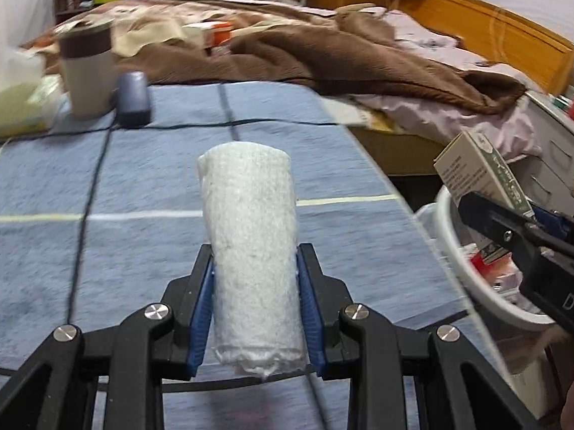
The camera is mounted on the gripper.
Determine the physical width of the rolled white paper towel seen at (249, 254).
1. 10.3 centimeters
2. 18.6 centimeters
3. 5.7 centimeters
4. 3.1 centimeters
4
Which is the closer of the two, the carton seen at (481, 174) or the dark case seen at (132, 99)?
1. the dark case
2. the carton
2
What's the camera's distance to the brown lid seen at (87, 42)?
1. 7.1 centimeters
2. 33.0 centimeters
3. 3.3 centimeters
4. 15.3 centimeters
2
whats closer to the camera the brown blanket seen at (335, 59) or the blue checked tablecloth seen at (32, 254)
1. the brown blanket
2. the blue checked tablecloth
2
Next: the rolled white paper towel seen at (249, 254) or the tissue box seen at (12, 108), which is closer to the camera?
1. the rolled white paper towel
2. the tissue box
1
